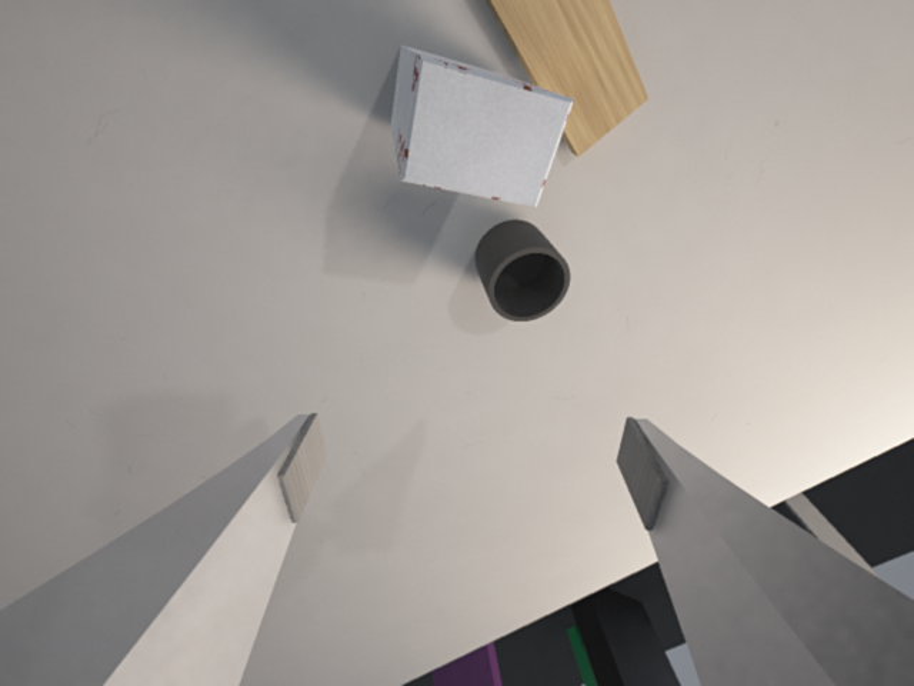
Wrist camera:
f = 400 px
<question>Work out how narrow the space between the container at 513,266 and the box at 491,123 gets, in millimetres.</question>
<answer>32 mm</answer>
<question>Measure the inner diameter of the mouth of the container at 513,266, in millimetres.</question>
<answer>31 mm</answer>
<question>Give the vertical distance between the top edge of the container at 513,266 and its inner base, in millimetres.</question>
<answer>25 mm</answer>
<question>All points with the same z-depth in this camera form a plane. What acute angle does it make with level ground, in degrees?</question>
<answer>39°</answer>
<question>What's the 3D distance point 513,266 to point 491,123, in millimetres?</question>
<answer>100 mm</answer>
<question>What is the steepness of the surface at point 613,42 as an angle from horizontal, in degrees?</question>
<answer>0°</answer>
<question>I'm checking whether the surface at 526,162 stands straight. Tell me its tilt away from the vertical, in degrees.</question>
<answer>90°</answer>
